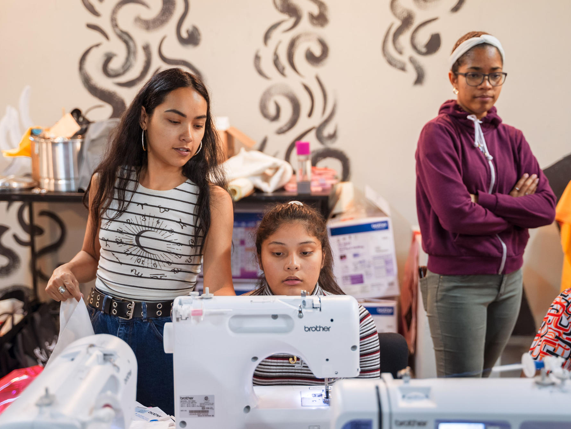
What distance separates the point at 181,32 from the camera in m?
3.11

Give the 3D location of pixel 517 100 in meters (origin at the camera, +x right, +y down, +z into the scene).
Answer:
(1.30, -0.64, 3.02)

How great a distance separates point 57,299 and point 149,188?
37cm

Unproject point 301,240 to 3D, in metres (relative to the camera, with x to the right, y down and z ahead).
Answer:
(0.04, 0.07, 1.50)

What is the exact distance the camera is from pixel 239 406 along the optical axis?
103 centimetres

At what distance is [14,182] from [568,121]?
309 cm

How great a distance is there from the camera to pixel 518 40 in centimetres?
295

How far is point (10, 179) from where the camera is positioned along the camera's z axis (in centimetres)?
292

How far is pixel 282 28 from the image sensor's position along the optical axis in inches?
121

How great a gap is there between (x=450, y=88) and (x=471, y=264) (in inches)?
61.1

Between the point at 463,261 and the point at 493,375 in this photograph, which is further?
the point at 493,375

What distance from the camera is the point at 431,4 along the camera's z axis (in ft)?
9.72

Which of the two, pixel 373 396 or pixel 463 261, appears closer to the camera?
pixel 373 396

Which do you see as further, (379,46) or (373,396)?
(379,46)

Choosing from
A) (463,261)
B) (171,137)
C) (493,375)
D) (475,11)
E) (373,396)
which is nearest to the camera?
(373,396)

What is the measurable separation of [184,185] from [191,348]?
1.79 feet

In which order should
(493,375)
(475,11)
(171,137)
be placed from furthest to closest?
(475,11), (493,375), (171,137)

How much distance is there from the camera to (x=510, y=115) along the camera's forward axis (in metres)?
3.04

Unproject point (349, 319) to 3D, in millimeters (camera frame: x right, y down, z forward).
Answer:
(125, 205, 1047)

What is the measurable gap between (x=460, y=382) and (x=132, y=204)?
3.11 feet

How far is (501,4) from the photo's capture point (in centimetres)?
293

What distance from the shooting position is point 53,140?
9.12ft

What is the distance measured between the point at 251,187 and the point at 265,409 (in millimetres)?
1733
